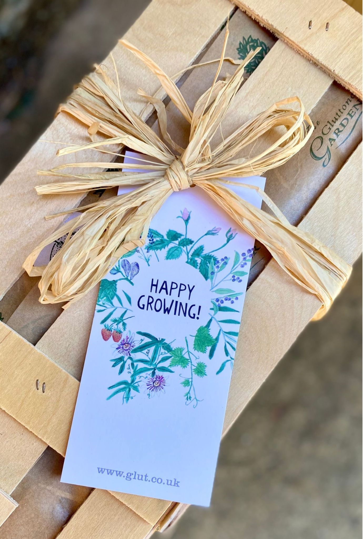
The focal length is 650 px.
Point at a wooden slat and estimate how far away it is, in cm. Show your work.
Pixel: (237, 117)
Edge pixels: (78, 373), (290, 49)
Size in the image = √((290 - 78)² + (373 - 49)²) = 387 px
True size ≈ 16.8 cm
Distance = focal length × true size / size in the image = 650 × 16.8 / 387 = 28.2 cm
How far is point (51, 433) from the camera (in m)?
0.264
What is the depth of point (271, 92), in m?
0.282
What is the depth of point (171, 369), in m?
0.266
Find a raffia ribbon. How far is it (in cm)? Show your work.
Pixel: (172, 176)
Edge pixels: (37, 187), (303, 144)
Size in the image = √((303 - 37)² + (187 - 144)²) = 269 px
True size ≈ 11.2 cm
Distance = focal length × true size / size in the image = 650 × 11.2 / 269 = 27.1 cm
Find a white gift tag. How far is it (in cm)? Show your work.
Pixel: (164, 354)
Edge pixels: (126, 492), (236, 179)
Size in the image = √((236 - 126)² + (492 - 179)²) = 332 px
True size ≈ 13.6 cm
Distance = focal length × true size / size in the image = 650 × 13.6 / 332 = 26.6 cm
